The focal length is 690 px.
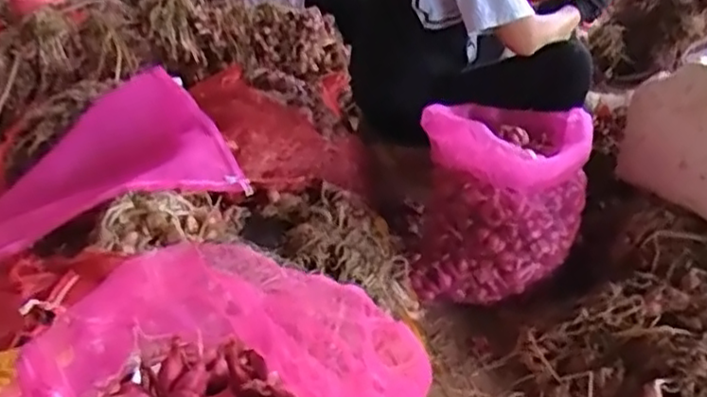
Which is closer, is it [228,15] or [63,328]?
[63,328]

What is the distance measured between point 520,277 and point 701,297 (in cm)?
31.5

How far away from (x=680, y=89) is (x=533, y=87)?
0.356 m

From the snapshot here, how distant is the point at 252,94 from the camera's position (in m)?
1.613

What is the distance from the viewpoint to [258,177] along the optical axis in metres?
1.480

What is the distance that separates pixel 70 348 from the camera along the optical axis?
0.581m

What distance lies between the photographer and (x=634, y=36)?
5.901ft

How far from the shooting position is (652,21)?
1775mm

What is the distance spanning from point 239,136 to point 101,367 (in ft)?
3.085

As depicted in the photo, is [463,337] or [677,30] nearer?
[463,337]

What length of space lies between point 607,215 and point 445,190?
0.483m

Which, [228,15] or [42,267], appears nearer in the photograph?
[42,267]

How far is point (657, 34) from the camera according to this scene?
176.2 cm

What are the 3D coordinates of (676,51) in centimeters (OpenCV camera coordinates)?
(80.9, -36.9, 172.0)

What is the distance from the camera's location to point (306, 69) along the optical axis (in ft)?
7.330

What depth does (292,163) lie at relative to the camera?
1.559m

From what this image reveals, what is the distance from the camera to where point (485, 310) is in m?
1.375

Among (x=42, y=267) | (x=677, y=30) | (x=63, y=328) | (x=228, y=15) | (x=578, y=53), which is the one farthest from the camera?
(x=228, y=15)

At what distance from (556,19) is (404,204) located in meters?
0.568

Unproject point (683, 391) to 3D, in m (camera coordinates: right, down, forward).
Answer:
(0.507, 0.297, 1.041)

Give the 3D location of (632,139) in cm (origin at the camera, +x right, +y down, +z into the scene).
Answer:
(58.9, -12.5, 144.6)

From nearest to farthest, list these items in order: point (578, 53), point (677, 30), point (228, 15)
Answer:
point (578, 53)
point (677, 30)
point (228, 15)

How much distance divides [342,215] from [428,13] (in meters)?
0.503
